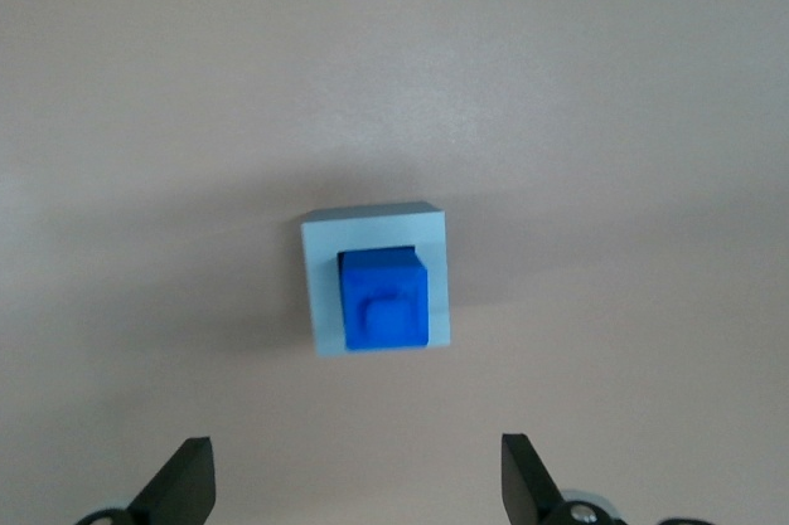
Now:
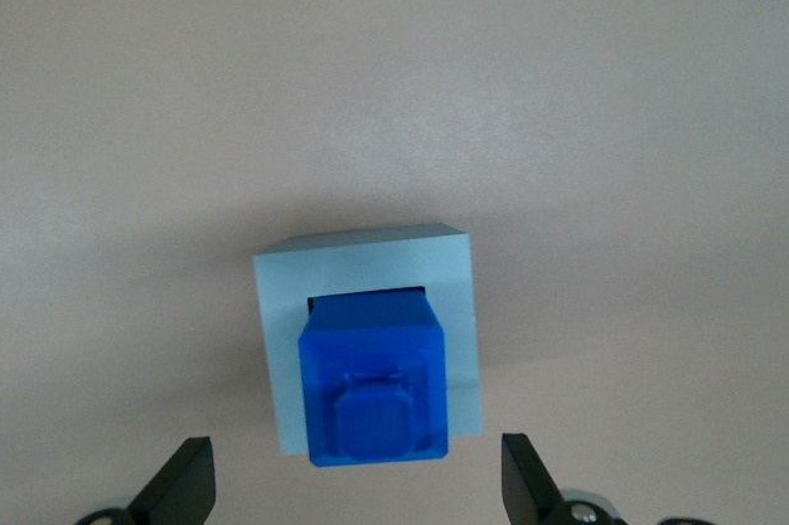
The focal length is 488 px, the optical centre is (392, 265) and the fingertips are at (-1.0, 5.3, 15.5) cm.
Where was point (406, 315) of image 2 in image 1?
[404, 262]
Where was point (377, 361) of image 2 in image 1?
[388, 287]
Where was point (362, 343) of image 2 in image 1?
[380, 276]
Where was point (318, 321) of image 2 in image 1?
[351, 264]
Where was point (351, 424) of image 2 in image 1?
[375, 321]
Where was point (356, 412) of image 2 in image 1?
[379, 314]
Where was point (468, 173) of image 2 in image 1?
[445, 165]
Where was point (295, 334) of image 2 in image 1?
[331, 274]
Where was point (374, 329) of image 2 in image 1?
[387, 268]
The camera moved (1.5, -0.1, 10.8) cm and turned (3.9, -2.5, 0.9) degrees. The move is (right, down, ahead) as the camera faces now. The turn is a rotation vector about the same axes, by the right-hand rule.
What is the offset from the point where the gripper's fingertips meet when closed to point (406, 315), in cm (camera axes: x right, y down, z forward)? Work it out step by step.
Same point in image 1: (404, 262)
Lens distortion: small
Without the rotation = (404, 262) rotated by (-3.9, 2.5, -0.9) degrees = (426, 295)
Shift in x = 426 - 406 = 20 px
Pixels from centre = 426 - 392 = 34 px
Depth = (focal length · move right - pixels from centre · move ahead) / shift = (488 · 1.5 - 34 · 10.8) / 20 = (732 - 367.2) / 20 = 364.8 / 20 = 18.2 cm
Right of the camera = (x - centre x) · depth / focal length = (406 - 392) · 18.2 / 488 = 0.5 cm
Down from the camera = (y - centre y) · depth / focal length = (315 - 265) · 18.2 / 488 = 1.9 cm
From the fingertips = (right, down, depth) - fingertips = (0.5, 1.9, 18.2) - (-1.0, 5.3, 15.5) = (1.5, -3.4, 2.7) cm
If I closed now, would that point be between the fingertips? no
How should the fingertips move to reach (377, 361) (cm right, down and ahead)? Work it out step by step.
Same point in image 1: (388, 287)
Lens distortion: small
Without the rotation = (388, 287) rotated by (-3.9, 2.5, -0.9) degrees = (410, 320)
Shift in y = 320 - 361 = -41 px
Pixels from centre = 320 - 265 = 55 px
Depth = (focal length · move down - pixels from centre · move ahead) / shift = (488 · (-0.1) - 55 · 10.8) / (-41) = (-48.8 - 594) / (-41) = -642.8 / (-41) = 15.7 cm
Right of the camera = (x - centre x) · depth / focal length = (377 - 392) · 15.7 / 488 = -0.5 cm
Down from the camera = (y - centre y) · depth / focal length = (361 - 265) · 15.7 / 488 = 3.1 cm
From the fingertips = (right, down, depth) - fingertips = (-0.5, 3.1, 15.7) - (-1.0, 5.3, 15.5) = (0.5, -2.2, 0.2) cm
If I closed now, would that point be between the fingertips? no
